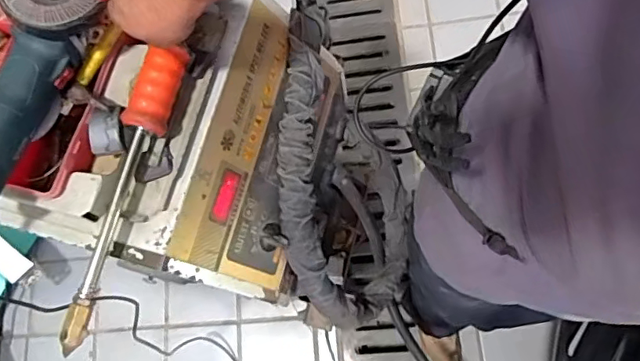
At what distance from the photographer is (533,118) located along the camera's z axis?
0.39 metres

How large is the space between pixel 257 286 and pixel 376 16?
1167 mm

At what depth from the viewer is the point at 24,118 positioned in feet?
1.81

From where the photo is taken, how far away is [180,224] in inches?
23.78

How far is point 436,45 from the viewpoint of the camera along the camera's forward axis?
162.3 cm

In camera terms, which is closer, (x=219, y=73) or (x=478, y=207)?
(x=478, y=207)

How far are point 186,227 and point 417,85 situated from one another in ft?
3.61

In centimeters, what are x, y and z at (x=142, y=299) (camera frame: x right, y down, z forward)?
(-48.9, 32.7, 143.9)

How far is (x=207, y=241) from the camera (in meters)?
0.64

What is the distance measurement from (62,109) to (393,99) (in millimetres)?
1104

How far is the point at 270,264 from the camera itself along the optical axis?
28.19 inches

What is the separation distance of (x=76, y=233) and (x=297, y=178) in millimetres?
280

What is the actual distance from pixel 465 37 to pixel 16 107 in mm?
1352

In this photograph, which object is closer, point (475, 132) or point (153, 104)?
point (475, 132)

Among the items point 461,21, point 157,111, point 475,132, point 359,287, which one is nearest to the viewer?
point 475,132

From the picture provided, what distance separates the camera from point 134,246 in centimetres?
59.0

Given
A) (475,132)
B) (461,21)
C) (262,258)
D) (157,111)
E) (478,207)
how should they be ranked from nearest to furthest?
(475,132)
(478,207)
(157,111)
(262,258)
(461,21)

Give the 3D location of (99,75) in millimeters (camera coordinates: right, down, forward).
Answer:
(-261, -124, 609)

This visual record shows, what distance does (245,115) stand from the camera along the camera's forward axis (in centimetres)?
66.8

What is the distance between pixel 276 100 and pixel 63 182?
0.29 meters

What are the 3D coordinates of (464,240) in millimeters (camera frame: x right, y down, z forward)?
(158, 66, 587)

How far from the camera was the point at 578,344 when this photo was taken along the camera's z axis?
0.95 meters

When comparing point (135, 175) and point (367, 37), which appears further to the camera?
point (367, 37)
